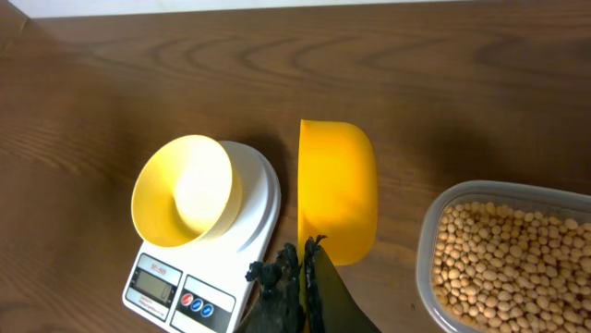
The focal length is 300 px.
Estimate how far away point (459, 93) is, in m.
0.342
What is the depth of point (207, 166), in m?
0.333
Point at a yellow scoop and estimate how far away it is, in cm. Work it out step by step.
Position in the image: (337, 170)
Edge pixels: (337, 122), (337, 265)
Size in the image = 265 - 122 = 143 px
Actual size: about 5.7 cm
Distance = focal length * actual size / size in the image = 300 * 5.7 / 143 = 12.0 cm
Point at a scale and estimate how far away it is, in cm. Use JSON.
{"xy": [187, 287], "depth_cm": 32.5}
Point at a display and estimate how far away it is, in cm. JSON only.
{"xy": [149, 283], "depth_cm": 34.3}
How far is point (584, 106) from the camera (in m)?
0.297
